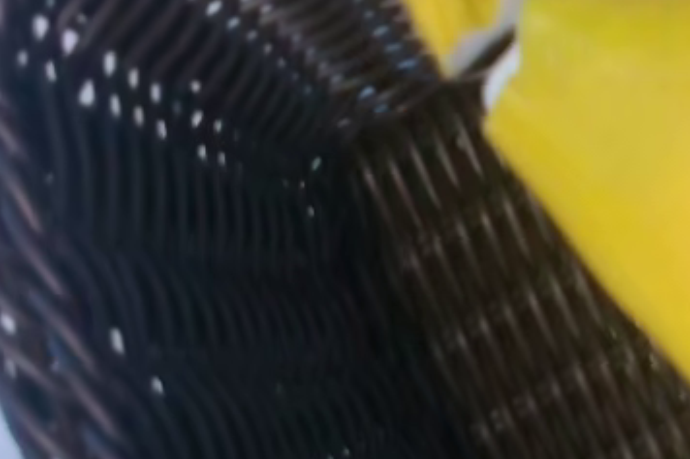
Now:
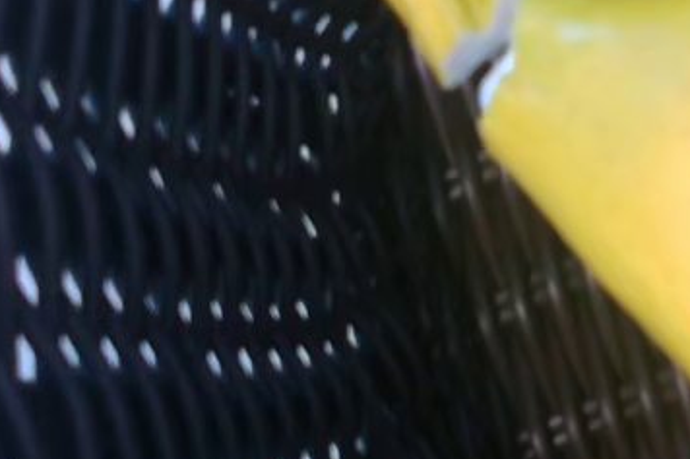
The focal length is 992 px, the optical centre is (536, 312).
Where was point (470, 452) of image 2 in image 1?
[432, 447]
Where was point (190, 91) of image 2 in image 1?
[221, 221]
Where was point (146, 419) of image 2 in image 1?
[227, 430]
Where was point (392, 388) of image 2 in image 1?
[375, 409]
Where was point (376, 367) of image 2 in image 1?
[363, 395]
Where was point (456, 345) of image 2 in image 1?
[416, 375]
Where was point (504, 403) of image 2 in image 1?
[453, 411]
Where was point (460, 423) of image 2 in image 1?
[424, 428]
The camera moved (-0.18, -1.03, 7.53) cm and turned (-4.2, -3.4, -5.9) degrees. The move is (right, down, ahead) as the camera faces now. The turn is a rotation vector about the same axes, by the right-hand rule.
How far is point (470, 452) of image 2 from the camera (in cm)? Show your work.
Same point in image 1: (432, 447)
Lens distortion: small
With the camera's turn undone = (432, 447) rotated by (4.2, 3.4, 5.9) degrees = (482, 365)
Disparity in y = 365 - 452 = -87 px
Pixels from centre = 365 - 312 = 53 px
Depth = (focal length * move down - pixels from centre * move ahead) / disparity = (992 * (-1.03) - 53 * 7.53) / (-87) = (-1021.76 - 399.09) / (-87) = -1420.85 / (-87) = 16.3 cm
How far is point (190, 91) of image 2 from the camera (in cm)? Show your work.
Same point in image 1: (221, 221)
Lens distortion: small
With the camera's turn undone = (221, 221) rotated by (4.2, 3.4, 5.9) degrees = (296, 120)
Disparity in x = 296 - 190 = 106 px
Pixels from centre = 296 - 536 = -240 px
Depth = (focal length * move right - pixels from centre * move ahead) / disparity = (992 * (-0.18) - (-240) * 7.53) / 106 = (-178.56 - (-1807.2)) / 106 = 1628.64 / 106 = 15.4 cm
